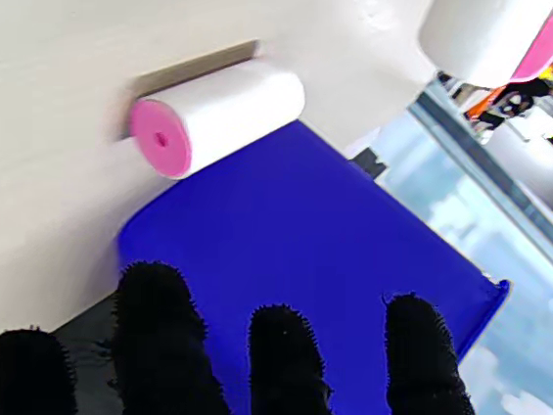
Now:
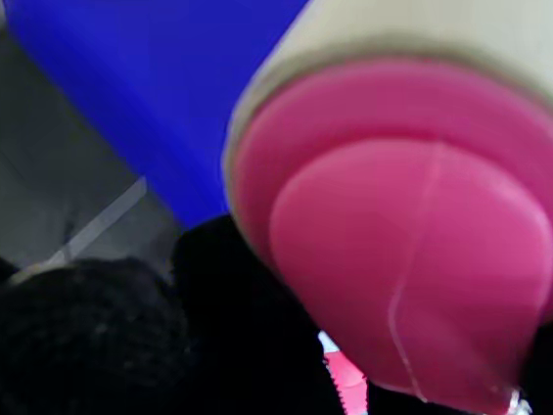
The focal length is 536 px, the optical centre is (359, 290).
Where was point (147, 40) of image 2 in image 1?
[239, 298]
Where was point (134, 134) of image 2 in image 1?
[223, 376]
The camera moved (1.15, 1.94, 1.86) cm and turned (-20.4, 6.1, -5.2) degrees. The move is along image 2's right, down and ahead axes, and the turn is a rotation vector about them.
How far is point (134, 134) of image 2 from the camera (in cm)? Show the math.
Same point in image 1: (223, 376)
Lens distortion: small
Without the rotation = (223, 376) rotated by (20.4, -6.1, 5.2) degrees = (159, 167)
Shift in y = 167 − 134 = 33 px
Pixels from centre = 167 − 290 = -123 px
Depth = (focal length × move down − pixels from centre × move ahead) / shift = (536 × 1.94 − (-123) × 1.86) / 33 = (1039.84 − (-228.78)) / 33 = 1268.62 / 33 = 38.4 cm
